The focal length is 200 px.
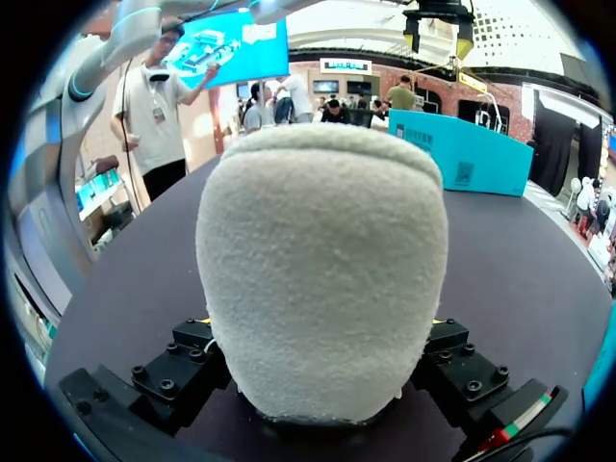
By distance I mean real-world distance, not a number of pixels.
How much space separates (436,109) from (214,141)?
633.2 cm

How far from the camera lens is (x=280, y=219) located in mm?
43

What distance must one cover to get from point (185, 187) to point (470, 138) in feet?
2.050

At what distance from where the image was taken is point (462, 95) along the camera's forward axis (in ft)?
12.675

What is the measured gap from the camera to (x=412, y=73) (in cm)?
435.2

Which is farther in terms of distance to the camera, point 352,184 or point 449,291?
point 449,291

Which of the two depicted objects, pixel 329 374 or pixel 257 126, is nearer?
pixel 329 374

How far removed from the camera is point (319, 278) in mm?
44

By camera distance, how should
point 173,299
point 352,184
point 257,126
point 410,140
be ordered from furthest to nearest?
point 257,126, point 410,140, point 173,299, point 352,184

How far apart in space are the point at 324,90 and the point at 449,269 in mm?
6573

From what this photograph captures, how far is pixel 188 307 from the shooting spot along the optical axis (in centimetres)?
14.0

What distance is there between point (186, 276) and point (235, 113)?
473.2 centimetres

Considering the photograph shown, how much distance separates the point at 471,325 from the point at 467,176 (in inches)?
12.34

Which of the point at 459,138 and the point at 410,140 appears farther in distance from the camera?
the point at 410,140

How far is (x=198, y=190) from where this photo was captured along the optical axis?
0.375 m

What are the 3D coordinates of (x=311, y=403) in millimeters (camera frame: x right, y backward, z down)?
(-3, -48, 53)

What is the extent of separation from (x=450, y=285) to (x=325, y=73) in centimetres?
675.8

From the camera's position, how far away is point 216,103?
3.302 meters

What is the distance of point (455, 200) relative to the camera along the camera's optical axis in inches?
11.50

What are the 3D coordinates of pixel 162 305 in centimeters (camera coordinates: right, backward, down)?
(-14.9, -13.8, 6.4)

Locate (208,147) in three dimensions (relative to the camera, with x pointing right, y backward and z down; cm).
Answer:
(-239.9, -352.7, -189.2)

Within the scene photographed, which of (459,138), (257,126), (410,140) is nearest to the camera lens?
(459,138)

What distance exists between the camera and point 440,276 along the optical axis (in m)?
0.049
